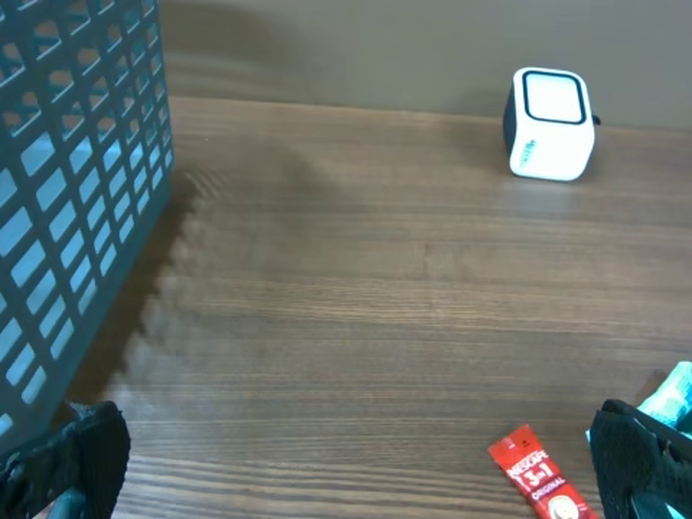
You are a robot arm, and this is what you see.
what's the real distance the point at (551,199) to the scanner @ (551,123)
8.6 cm
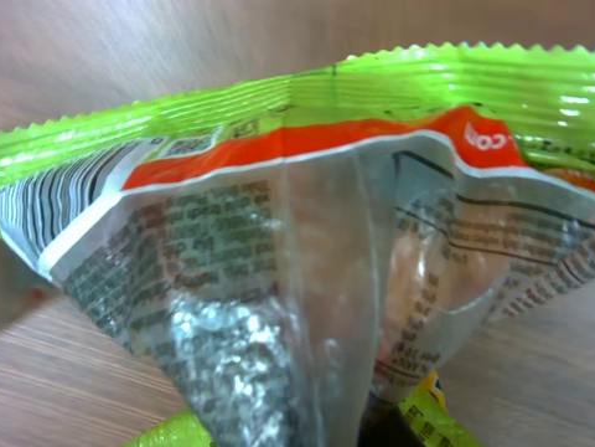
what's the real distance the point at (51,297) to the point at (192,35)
12.6 cm
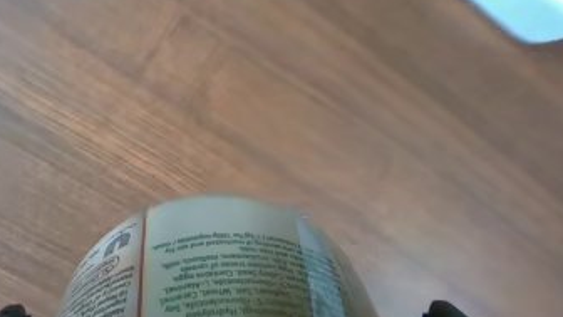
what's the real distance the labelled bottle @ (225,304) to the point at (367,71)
30.8 cm
